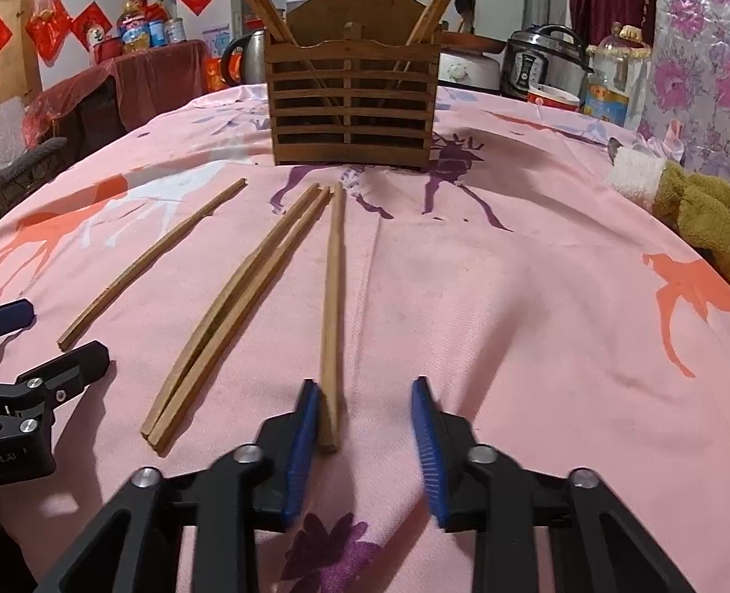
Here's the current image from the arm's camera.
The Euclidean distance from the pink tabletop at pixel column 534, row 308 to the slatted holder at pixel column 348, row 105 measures 214 millimeters.
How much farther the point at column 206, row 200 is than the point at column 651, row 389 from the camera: 129 millimeters.
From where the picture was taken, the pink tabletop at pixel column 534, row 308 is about 157 millimeters away.
